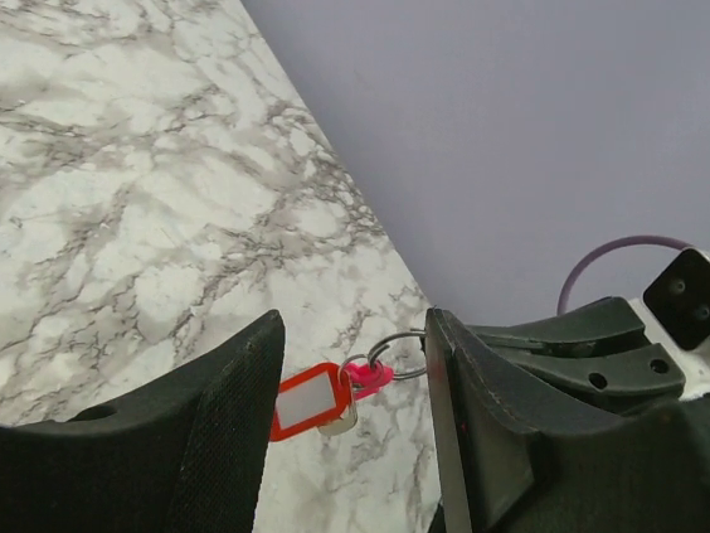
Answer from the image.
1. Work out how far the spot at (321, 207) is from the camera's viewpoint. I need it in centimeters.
62.2 cm
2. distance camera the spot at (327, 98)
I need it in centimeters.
74.5 cm
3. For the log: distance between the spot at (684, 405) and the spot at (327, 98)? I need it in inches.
30.0 in
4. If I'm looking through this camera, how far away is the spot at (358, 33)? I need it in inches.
27.5 in
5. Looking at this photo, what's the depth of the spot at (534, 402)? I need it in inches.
3.0 in
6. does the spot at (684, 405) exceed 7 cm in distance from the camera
no
